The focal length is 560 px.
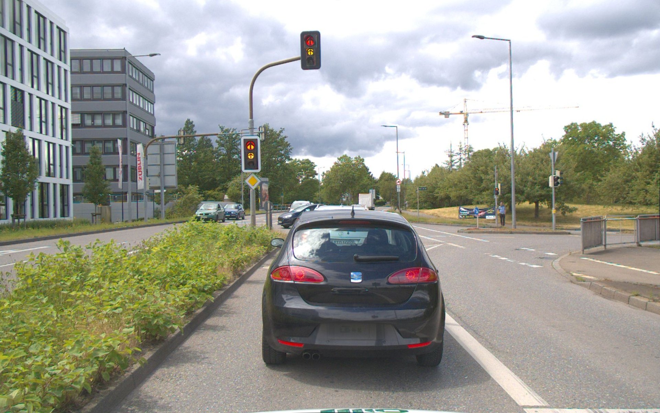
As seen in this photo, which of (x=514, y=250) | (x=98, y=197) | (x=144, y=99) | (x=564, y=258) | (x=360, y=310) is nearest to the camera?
(x=360, y=310)

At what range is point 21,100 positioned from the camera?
1787 inches

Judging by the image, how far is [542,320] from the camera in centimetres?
757

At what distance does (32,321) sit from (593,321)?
6764 millimetres

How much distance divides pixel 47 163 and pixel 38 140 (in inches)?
86.0

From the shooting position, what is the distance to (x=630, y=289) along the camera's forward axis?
9.35 meters

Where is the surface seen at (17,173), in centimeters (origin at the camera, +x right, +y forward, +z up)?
(-1956, 3411, 174)

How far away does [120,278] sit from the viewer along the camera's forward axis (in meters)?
7.64

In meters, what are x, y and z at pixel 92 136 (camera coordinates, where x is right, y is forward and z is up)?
(-31.33, 71.76, 8.17)

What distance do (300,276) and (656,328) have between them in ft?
16.6

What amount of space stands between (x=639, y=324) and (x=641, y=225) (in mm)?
13884

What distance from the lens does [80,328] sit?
5314 millimetres

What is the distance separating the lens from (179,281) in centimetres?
750

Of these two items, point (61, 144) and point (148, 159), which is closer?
point (148, 159)

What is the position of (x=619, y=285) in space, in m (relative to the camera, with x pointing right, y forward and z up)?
(5.04, 9.86, -1.38)

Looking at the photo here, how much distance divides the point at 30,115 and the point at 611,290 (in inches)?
1900

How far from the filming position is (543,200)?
5014 centimetres

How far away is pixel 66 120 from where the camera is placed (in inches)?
2115

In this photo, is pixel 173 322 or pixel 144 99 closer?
pixel 173 322

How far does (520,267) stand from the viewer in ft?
46.1

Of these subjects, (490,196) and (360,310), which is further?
(490,196)

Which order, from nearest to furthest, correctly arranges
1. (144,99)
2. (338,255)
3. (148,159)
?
(338,255)
(148,159)
(144,99)

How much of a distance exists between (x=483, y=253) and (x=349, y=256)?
13452 millimetres
